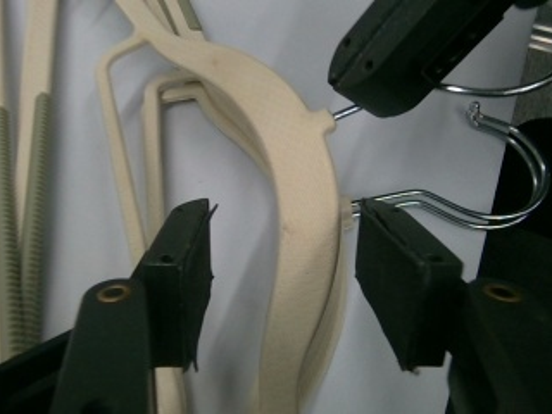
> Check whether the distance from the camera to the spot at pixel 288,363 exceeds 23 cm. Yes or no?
no
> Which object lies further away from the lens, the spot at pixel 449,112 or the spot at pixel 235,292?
the spot at pixel 449,112
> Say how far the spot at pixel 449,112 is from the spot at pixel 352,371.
11.1 cm
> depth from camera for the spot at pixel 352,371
12.6 cm
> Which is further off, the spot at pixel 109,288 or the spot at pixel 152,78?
the spot at pixel 152,78
